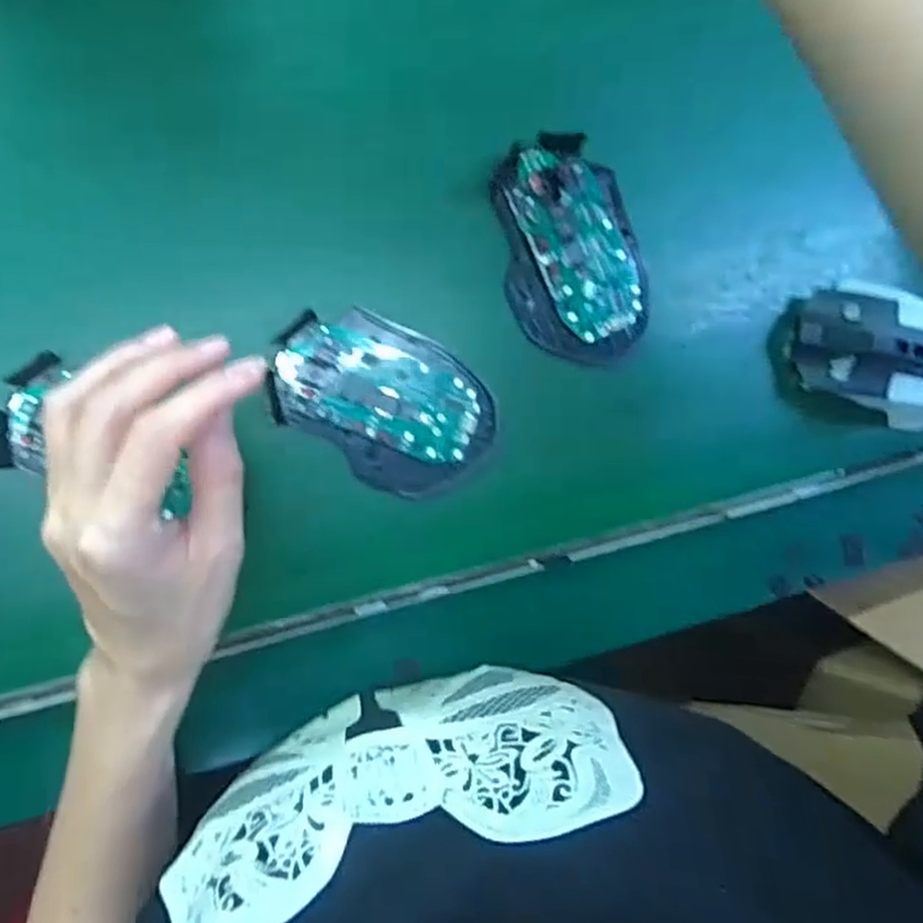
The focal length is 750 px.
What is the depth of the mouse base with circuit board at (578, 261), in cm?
38.8
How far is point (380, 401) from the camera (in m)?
0.358
